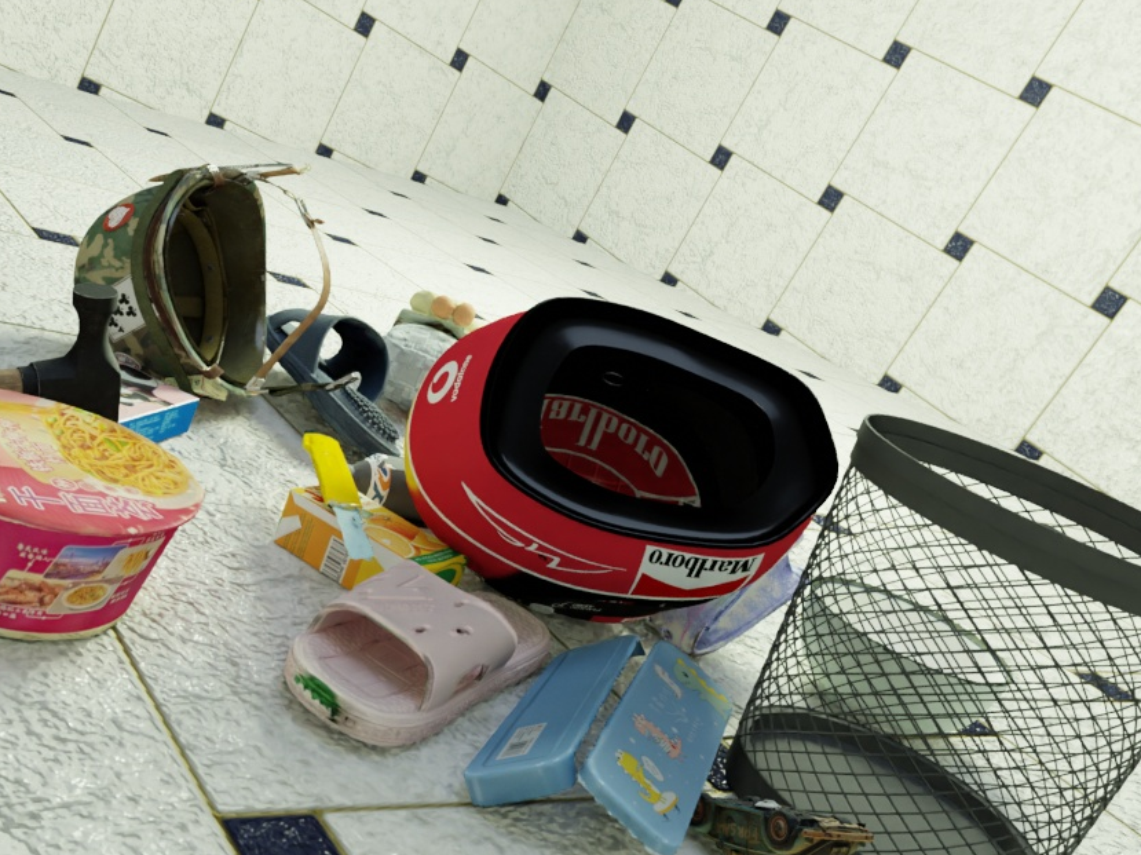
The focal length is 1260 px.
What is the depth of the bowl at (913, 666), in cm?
94.8
